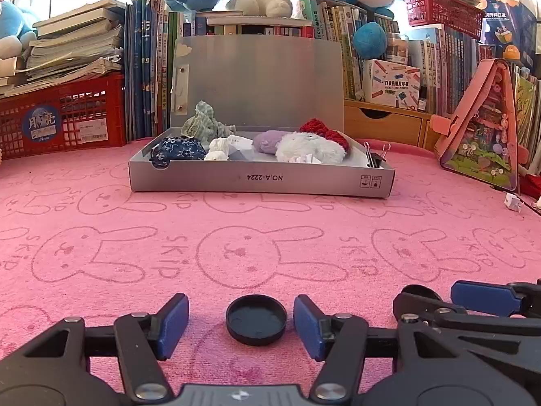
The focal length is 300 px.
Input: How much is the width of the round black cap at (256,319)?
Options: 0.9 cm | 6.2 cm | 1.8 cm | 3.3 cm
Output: 3.3 cm
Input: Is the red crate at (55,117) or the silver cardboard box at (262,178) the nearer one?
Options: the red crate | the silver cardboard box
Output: the silver cardboard box
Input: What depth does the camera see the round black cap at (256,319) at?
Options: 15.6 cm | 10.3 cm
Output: 15.6 cm
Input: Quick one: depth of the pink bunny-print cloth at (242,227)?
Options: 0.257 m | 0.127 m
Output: 0.257 m
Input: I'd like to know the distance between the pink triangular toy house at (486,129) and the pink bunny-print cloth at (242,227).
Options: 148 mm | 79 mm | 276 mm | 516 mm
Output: 516 mm
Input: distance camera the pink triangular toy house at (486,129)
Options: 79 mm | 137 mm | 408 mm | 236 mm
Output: 408 mm
